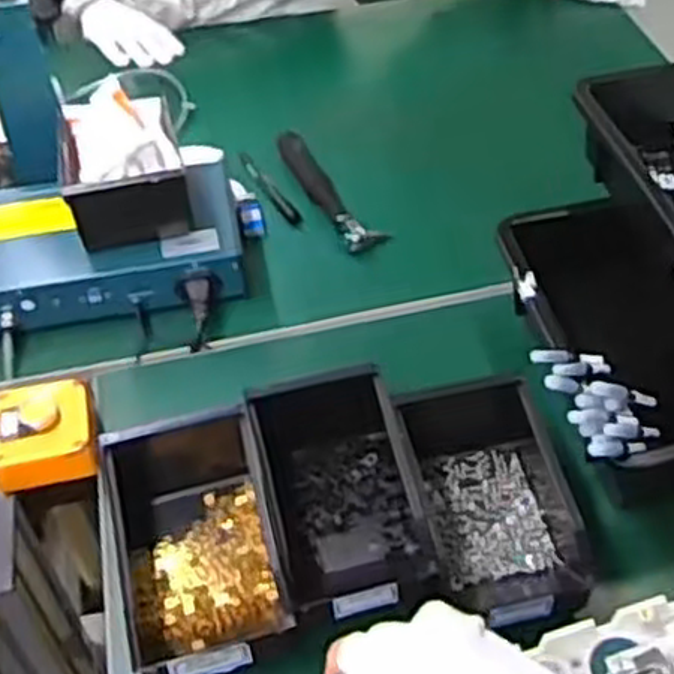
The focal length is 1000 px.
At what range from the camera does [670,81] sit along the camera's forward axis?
42.45 inches

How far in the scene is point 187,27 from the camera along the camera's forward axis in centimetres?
129.4

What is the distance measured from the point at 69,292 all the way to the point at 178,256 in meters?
0.098

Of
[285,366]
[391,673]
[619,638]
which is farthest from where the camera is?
[285,366]

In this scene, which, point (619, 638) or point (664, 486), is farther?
point (664, 486)

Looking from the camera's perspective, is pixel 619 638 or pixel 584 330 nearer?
pixel 619 638

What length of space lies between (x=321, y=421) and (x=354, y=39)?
76.8 centimetres

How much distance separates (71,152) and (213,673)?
0.493 m

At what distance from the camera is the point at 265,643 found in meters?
0.674

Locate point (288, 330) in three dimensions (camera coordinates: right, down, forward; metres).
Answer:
(-0.041, -0.007, 0.879)

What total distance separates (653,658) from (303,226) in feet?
1.974

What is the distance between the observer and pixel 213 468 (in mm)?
824

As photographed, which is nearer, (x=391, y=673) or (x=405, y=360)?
(x=391, y=673)

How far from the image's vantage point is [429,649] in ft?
1.519

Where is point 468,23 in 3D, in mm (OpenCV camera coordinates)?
(185, -443, 1381)

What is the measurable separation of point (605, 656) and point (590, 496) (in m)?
0.259

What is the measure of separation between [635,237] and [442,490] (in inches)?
10.31

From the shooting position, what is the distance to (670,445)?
685 mm

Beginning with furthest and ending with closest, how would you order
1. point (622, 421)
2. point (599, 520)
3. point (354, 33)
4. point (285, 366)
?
point (354, 33)
point (285, 366)
point (599, 520)
point (622, 421)

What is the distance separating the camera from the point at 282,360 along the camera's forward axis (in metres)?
0.857

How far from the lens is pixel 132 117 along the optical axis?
36.94 inches

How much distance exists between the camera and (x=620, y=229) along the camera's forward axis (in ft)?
2.679

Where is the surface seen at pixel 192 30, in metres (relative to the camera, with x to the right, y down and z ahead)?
(-0.186, -0.399, 1.311)
